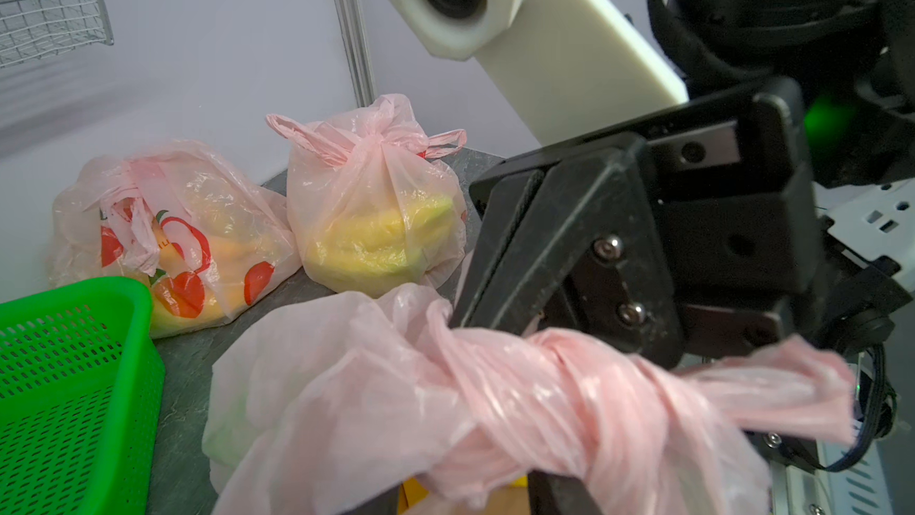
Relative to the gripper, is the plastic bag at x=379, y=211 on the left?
Yes
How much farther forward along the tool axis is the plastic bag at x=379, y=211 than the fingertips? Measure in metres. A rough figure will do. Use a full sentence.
To be level with the plastic bag at x=379, y=211, the gripper must still advance 0.31m.
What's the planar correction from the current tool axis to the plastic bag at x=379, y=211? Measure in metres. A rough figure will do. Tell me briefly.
It's 0.08m left and 0.05m down.
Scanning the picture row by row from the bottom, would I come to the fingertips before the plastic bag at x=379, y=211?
Yes.
